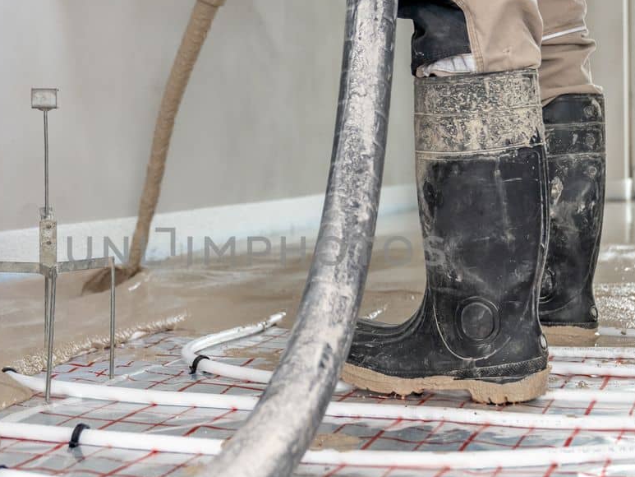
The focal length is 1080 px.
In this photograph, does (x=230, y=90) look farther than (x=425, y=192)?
Yes

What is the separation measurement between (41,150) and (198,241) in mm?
967

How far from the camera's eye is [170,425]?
1.34 m

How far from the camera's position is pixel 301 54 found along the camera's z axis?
4.67 m

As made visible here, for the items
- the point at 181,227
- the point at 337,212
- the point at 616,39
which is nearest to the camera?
the point at 337,212

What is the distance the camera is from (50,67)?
9.70 feet

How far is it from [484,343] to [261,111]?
2953 millimetres

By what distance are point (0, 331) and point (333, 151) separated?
996 mm

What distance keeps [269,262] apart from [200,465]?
7.03 ft

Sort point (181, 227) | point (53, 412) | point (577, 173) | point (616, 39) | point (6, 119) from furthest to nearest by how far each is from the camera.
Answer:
point (616, 39)
point (181, 227)
point (6, 119)
point (577, 173)
point (53, 412)

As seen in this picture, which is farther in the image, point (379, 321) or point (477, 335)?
point (379, 321)

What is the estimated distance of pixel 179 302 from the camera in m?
2.29

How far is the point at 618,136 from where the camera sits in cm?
624

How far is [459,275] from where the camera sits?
1458 mm

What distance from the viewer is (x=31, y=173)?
2.90 m

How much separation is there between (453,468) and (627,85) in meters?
5.48

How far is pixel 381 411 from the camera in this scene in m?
1.37

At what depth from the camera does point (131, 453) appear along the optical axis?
1.22 meters

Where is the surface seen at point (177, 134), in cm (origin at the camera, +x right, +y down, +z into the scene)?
(-47, -35, 362)

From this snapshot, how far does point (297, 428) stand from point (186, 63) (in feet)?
6.09

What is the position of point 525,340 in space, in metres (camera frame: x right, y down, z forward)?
(0.27, 0.13, 1.45)

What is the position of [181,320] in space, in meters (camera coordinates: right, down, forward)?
(-0.27, 0.16, 2.11)
